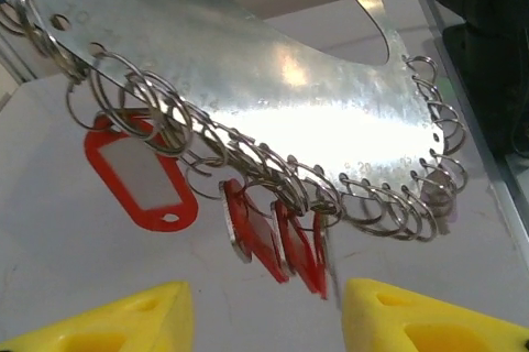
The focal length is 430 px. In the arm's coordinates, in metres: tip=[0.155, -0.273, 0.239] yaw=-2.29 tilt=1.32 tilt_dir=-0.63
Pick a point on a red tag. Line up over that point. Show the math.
Red tag: pixel (139, 179)
Where the gripper would land: below the image
Offset right in the image ≈ -0.032 m
Offset up in the image ≈ 0.034 m
Image right, in the arm's axes = (cos(yaw), sin(yaw)) = (cos(-2.29), sin(-2.29)) = (-0.659, -0.752)
Image up, in the arm's axes = (-sin(yaw), cos(yaw)) = (0.752, -0.659)
Move = offset right × image right + offset up × image up = -0.032 × (-0.659, -0.752) + 0.034 × (0.752, -0.659) = (0.047, 0.002) m
New position = tip + move = (0.155, -0.273) + (0.047, 0.002) = (0.202, -0.271) m
Distance to move = √(0.047² + 0.002²) = 0.047 m
Lined up before the move (within 0.02 m)? 0.047 ≥ 0.02, so no
